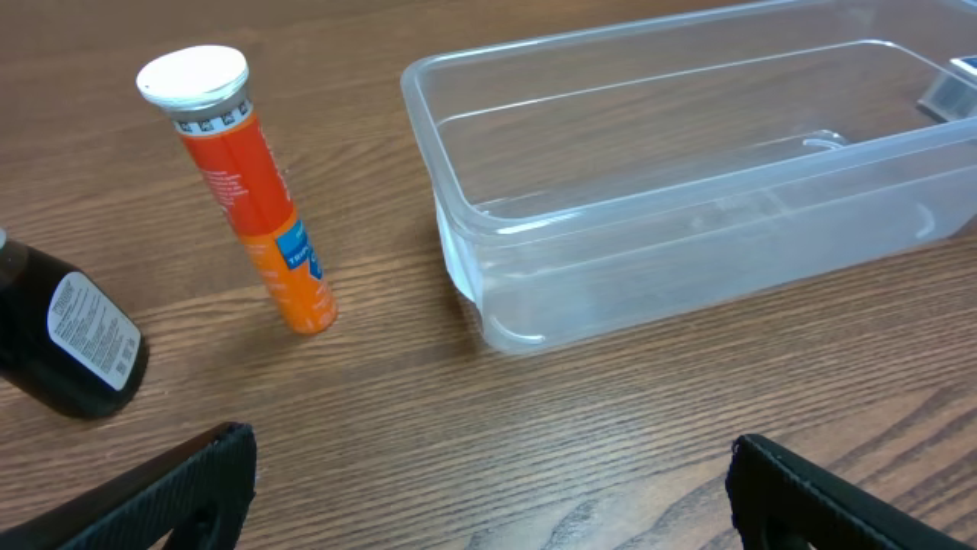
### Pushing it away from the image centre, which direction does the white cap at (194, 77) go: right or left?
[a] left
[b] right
a

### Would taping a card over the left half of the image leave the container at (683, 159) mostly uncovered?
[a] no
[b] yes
b

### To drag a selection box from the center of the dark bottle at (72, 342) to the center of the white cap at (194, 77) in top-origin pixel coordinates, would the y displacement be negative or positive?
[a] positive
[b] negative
b

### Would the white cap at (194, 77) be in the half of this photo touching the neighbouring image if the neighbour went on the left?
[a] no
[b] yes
b

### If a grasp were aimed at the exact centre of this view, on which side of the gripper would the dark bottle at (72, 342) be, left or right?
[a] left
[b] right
a

